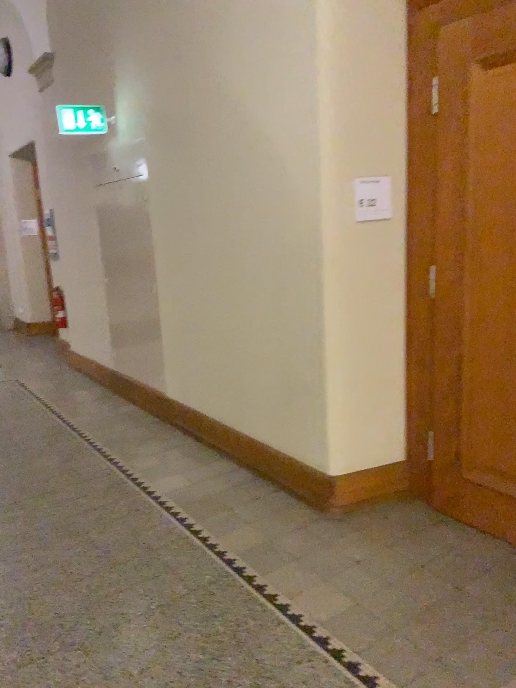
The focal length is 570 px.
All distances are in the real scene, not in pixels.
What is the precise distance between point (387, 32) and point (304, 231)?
0.98 m

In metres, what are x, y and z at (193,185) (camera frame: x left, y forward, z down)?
(0.42, 3.78, -1.00)

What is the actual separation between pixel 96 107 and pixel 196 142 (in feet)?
5.50

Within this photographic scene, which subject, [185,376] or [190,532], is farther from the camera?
[185,376]

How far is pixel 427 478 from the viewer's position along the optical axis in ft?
10.1

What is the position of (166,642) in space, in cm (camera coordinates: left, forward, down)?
(34, 215, 115)

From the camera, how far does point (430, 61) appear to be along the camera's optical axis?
105 inches

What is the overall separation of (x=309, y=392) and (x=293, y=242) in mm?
811

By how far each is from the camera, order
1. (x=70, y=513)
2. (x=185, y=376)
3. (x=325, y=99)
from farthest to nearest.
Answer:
(x=185, y=376)
(x=70, y=513)
(x=325, y=99)

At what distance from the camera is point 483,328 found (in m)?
2.63

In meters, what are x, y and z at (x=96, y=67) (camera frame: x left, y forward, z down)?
(1.40, 4.97, -2.35)

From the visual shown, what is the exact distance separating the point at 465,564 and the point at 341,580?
562 millimetres

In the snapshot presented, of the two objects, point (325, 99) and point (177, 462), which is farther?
point (177, 462)

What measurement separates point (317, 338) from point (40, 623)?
5.80 feet

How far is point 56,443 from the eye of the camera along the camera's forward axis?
4.19 m

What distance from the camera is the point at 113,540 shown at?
2861 millimetres

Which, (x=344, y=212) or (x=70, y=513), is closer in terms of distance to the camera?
(x=344, y=212)

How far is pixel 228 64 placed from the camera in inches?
128

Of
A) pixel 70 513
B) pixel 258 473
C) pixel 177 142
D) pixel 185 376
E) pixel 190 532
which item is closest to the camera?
pixel 190 532

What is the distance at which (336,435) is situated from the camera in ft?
9.66

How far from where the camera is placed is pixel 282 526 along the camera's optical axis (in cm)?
293

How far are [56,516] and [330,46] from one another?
9.10 feet

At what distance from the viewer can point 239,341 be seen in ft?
11.9
